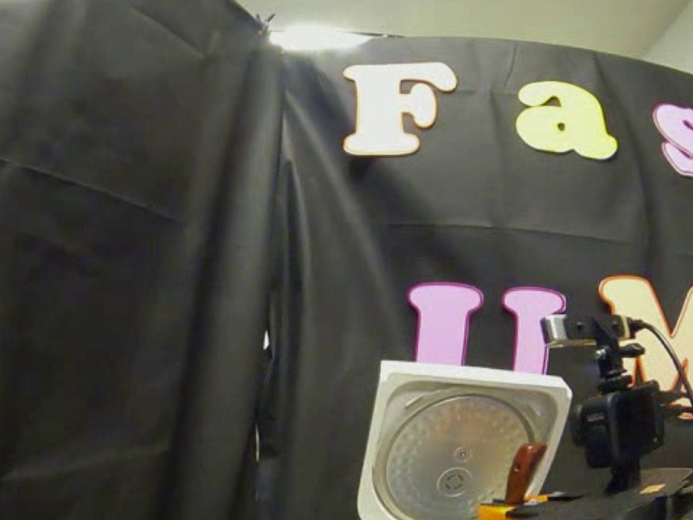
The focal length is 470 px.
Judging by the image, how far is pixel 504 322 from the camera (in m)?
0.92

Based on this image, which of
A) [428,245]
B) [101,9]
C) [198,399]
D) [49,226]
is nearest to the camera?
[49,226]

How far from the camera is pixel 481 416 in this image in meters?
0.52

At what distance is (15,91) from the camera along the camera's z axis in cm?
39.9

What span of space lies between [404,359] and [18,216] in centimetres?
81.6

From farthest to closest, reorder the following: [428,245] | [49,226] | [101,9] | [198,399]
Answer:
[428,245] > [198,399] > [101,9] > [49,226]

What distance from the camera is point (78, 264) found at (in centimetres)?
50.2

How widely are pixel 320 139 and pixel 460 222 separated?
1.418ft

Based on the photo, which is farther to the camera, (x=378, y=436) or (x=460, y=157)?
(x=460, y=157)

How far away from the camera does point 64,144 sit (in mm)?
476

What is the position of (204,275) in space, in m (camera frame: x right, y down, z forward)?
(-0.259, 0.031, 0.822)

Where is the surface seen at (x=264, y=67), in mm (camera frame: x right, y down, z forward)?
(-178, -605, 1164)

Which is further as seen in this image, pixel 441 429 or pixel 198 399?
pixel 198 399

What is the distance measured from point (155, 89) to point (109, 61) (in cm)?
11.9

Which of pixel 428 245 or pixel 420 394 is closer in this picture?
pixel 420 394

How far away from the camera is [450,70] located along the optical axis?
114.7 centimetres

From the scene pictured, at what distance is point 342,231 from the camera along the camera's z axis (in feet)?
3.59

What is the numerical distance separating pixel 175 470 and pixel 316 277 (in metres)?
0.56

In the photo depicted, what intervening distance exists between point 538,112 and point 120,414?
1158 mm

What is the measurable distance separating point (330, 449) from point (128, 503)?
0.48 metres

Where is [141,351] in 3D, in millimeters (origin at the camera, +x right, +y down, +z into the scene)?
(-302, 150, 621)

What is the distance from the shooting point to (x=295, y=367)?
99.2cm

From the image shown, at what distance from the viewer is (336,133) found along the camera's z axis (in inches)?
46.38
